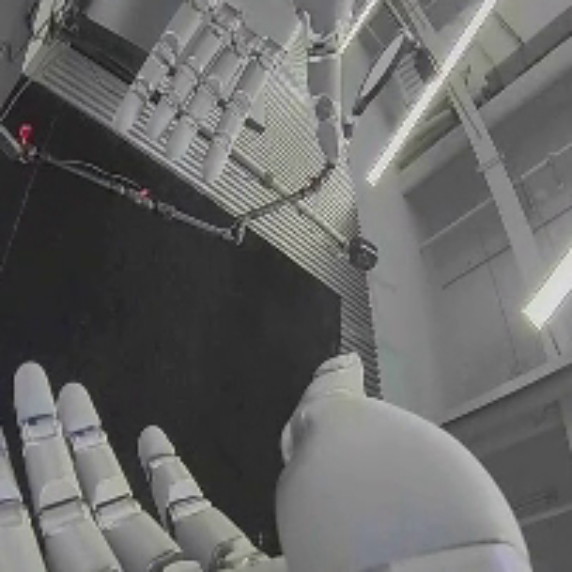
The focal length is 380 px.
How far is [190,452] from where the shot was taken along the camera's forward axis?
0.950 meters

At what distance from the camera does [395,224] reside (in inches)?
116.23

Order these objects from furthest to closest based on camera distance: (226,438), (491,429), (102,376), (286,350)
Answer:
(491,429)
(286,350)
(226,438)
(102,376)

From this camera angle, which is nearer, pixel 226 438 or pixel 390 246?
pixel 226 438

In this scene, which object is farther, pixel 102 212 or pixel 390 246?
pixel 390 246

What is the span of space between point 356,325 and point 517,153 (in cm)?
200.8

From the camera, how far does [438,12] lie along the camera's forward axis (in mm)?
3783

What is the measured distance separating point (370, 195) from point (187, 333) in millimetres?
2089

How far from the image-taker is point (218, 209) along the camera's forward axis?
123.3 centimetres

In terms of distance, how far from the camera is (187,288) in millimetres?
1081

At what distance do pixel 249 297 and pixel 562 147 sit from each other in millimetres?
2717

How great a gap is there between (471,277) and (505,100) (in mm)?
1239

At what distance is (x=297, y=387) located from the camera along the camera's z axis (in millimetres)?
1290

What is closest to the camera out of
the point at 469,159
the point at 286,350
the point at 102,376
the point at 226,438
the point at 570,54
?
the point at 102,376

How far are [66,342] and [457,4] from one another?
4.537 metres

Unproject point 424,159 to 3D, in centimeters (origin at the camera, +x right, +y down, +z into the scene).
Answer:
(125.6, -94.5, 330.2)

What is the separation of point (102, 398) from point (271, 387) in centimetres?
55.2

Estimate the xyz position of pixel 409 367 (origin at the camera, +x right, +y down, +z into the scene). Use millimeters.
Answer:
(791, 407, 2312)

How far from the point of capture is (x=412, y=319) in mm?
2572

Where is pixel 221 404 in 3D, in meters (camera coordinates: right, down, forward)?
(-0.188, 0.273, 1.061)

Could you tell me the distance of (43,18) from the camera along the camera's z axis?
0.591 m

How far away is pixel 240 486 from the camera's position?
1.033 meters

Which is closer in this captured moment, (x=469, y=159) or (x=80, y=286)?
(x=80, y=286)
